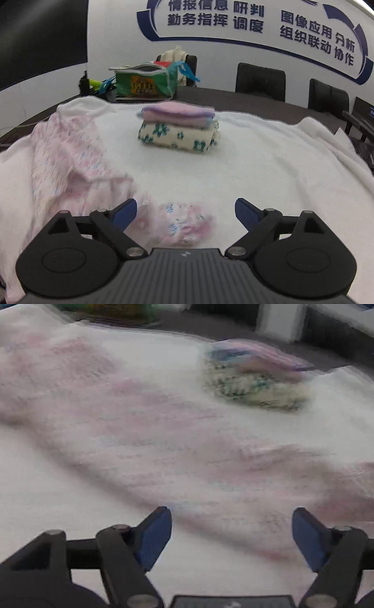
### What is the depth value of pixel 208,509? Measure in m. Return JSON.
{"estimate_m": 0.25}

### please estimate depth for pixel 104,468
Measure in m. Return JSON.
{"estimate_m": 0.26}

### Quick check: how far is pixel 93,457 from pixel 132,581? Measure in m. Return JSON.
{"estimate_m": 0.21}

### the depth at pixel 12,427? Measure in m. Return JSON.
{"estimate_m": 0.27}

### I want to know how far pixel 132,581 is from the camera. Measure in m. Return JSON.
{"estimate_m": 0.07}

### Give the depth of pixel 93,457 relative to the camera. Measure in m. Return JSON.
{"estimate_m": 0.27}

